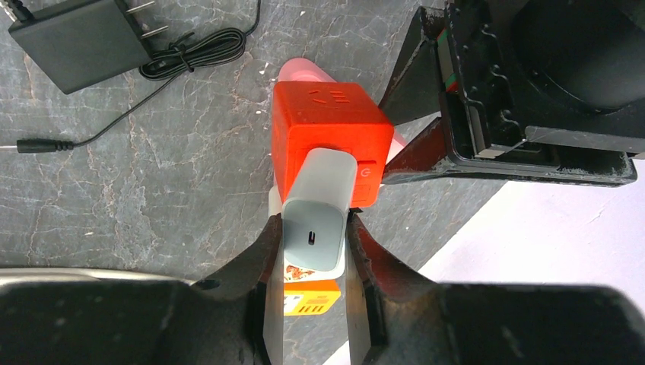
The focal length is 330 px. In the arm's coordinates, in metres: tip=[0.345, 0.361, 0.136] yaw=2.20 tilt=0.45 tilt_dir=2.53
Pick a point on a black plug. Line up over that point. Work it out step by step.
Black plug: pixel (81, 37)
Spot straight below the gripper: (317, 220)
Error right in the picture ≈ -0.077 m
Error up in the picture ≈ 0.060 m
Picture right, in the arm's axes = (cos(yaw), sin(yaw)) = (cos(2.20), sin(2.20)) = (-0.589, 0.808)
Picture up, in the arm's axes = (-sin(yaw), cos(yaw)) = (-0.808, -0.589)
Move = error right * picture right + error up * picture up = -0.077 * (-0.589, 0.808) + 0.060 * (-0.808, -0.589) = (-0.003, -0.098) m
New position = tip + move = (0.345, 0.361) + (-0.003, -0.098) = (0.342, 0.263) m
Distance to move = sqrt((-0.003)^2 + (-0.098)^2) = 0.098 m
Lined up to begin with (within 0.02 m)? 0.098 >= 0.02, so no
